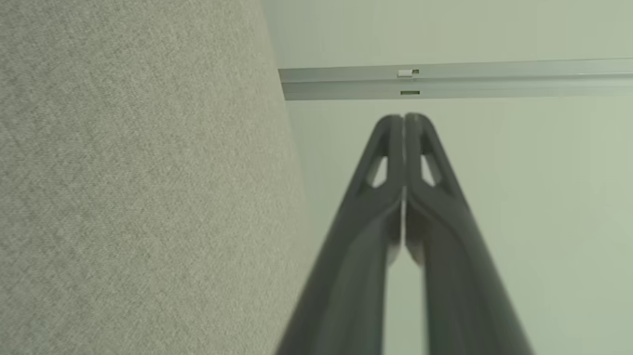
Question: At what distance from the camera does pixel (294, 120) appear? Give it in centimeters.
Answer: About 88.3 cm.

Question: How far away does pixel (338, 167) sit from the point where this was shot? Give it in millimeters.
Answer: 938 mm or so.

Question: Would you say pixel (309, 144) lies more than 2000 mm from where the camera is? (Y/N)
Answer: N

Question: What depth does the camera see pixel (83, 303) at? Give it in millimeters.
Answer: Somewhere near 221 mm.

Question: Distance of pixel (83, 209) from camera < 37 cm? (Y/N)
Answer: Y

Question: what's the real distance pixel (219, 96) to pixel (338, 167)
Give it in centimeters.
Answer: Around 62.2 cm.

